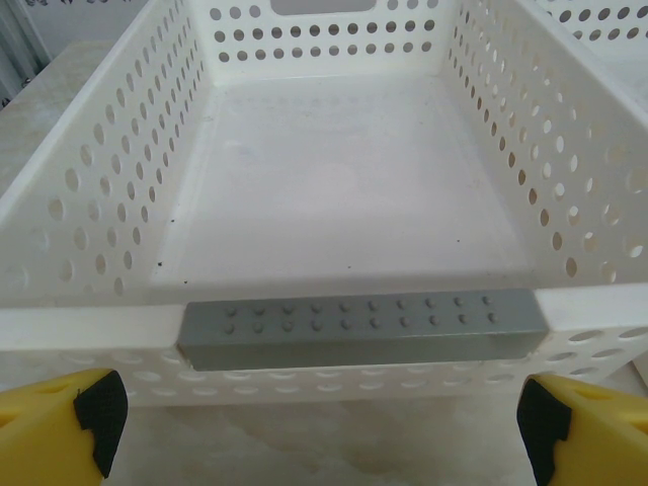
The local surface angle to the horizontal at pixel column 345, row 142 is 1 deg.
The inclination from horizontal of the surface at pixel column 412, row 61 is 66 deg.
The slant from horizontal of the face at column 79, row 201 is 88 deg.
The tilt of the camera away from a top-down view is 42 deg.
